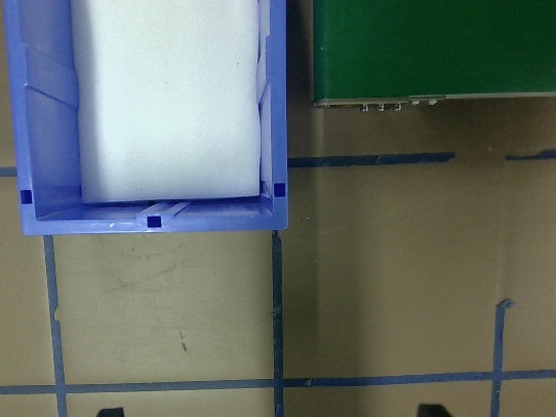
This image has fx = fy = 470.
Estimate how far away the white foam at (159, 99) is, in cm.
41.4
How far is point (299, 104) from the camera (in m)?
0.462
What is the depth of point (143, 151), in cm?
41.9
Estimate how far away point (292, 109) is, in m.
0.463
